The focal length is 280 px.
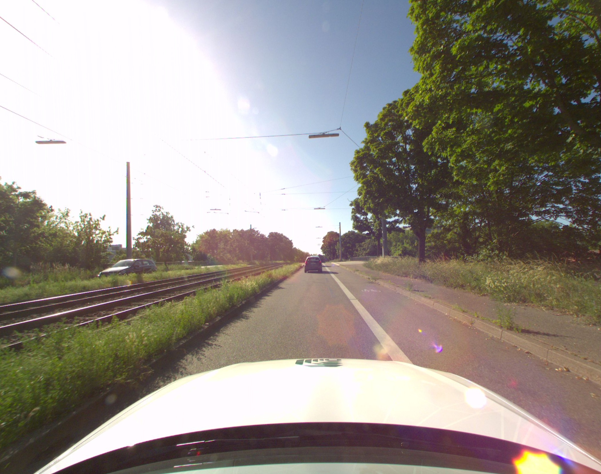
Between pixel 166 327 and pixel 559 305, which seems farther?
pixel 559 305

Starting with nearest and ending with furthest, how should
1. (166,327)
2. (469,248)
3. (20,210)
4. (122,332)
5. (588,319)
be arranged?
1. (122,332)
2. (166,327)
3. (588,319)
4. (20,210)
5. (469,248)

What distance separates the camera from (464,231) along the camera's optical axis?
74.7 ft

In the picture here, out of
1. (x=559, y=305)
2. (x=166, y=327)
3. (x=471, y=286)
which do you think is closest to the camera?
(x=166, y=327)

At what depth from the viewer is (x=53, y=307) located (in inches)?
331

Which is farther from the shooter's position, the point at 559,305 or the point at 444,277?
the point at 444,277

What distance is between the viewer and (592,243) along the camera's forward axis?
593 inches

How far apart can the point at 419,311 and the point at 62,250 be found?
109 feet

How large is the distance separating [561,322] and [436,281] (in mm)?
6933

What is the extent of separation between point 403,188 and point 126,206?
26.2 metres

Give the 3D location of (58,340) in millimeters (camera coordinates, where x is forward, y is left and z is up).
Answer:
(3974, 3310, -1414)

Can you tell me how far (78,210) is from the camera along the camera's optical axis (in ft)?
104

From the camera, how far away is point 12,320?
720cm

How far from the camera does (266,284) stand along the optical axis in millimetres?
12660

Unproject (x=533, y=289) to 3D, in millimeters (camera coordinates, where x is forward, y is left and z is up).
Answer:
(6888, -6056, -1343)

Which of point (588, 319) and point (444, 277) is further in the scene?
point (444, 277)

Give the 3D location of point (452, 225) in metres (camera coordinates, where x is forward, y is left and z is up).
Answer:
(21.06, -11.72, 0.88)

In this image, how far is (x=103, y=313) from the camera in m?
7.67

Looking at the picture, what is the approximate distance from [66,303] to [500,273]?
14.9 metres

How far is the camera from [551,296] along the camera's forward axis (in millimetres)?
6188

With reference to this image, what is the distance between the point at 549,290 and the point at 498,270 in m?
2.26

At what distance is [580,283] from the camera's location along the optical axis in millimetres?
6566

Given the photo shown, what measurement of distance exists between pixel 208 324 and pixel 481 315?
590 centimetres
